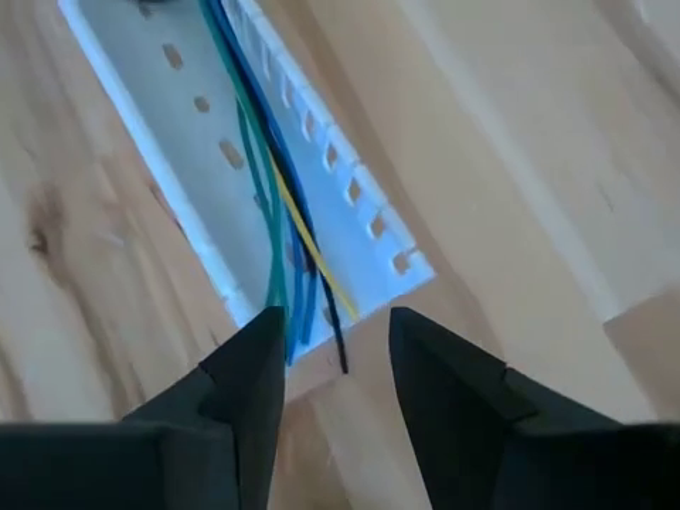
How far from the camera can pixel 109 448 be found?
0.032 meters

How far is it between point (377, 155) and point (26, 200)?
0.447 feet

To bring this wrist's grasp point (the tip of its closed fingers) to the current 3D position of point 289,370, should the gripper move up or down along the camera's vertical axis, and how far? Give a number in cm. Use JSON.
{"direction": "down", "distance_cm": 2.1}

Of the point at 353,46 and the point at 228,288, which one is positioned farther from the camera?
the point at 353,46

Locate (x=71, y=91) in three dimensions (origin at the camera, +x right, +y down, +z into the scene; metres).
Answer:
(-0.109, -0.067, 0.176)

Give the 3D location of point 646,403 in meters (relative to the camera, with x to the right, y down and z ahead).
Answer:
(0.104, 0.051, 0.166)

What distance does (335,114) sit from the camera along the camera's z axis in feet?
0.596

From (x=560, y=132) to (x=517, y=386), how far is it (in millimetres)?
148

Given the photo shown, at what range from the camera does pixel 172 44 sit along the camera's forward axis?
0.183m

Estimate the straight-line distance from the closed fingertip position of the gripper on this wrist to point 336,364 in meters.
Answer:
0.054

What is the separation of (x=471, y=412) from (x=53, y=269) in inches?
6.12

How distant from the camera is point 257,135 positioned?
177 millimetres

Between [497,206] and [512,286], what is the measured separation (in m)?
0.031

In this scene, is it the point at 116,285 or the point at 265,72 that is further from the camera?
the point at 265,72

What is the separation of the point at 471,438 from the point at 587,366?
0.118 metres

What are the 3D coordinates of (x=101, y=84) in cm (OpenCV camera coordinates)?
(-9.7, -7.0, 17.7)

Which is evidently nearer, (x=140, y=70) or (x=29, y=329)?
(x=29, y=329)

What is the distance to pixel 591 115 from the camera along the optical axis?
0.190 m

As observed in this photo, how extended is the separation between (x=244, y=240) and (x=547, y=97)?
133mm

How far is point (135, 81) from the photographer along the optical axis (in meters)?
0.178

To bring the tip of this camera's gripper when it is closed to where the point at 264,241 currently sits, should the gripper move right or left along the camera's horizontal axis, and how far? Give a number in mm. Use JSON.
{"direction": "left", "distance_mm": 28}

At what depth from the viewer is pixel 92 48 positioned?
18.0 cm

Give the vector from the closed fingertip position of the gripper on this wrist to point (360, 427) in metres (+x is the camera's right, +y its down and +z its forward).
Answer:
(0.007, 0.039, 0.047)

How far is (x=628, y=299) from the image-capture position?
0.570 feet

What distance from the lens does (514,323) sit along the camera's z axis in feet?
0.552
